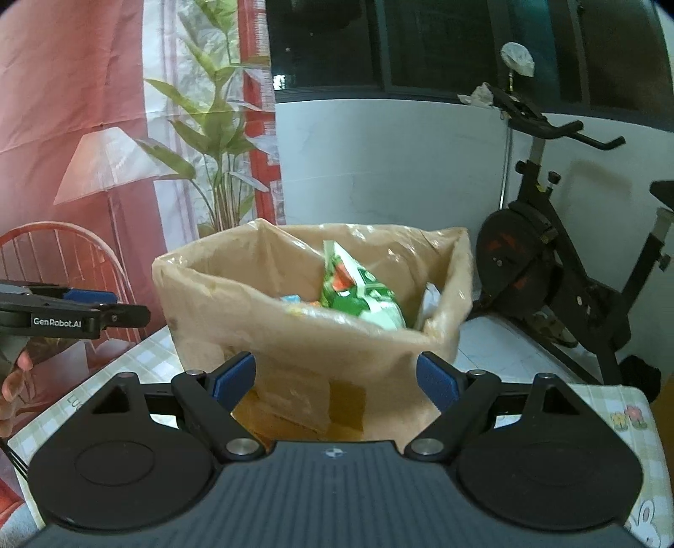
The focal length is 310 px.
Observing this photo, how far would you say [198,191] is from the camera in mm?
650

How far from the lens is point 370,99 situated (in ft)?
3.634

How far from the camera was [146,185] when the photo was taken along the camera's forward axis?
21.17 inches

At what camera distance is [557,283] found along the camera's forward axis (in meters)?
1.009

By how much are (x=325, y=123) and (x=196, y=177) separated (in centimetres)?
64.1

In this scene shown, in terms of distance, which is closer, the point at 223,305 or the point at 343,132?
the point at 223,305

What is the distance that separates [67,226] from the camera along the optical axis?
16.09 inches

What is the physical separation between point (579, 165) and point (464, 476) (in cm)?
146.1

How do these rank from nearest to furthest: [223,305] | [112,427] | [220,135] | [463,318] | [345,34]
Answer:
1. [112,427]
2. [463,318]
3. [223,305]
4. [220,135]
5. [345,34]

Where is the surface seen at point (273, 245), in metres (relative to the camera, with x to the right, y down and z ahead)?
(-0.087, -0.046, 0.440)

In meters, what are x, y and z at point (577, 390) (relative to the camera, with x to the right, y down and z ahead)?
(0.372, 0.172, 0.351)

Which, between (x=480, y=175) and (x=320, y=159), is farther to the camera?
(x=480, y=175)

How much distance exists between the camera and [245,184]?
0.760 metres

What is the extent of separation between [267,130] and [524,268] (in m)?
1.070

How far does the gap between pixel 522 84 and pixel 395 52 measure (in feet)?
2.304

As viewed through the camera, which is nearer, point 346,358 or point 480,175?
point 346,358

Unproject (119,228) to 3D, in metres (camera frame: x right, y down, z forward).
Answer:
(-0.423, -0.097, 0.508)

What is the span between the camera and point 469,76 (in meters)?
1.277

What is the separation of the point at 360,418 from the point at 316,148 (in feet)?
3.535

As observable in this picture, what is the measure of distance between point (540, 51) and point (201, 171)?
174.9 cm

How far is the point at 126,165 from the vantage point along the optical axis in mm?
487

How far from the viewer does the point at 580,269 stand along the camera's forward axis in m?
0.830

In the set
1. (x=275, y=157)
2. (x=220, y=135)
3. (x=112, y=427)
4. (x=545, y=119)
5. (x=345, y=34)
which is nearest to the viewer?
(x=112, y=427)
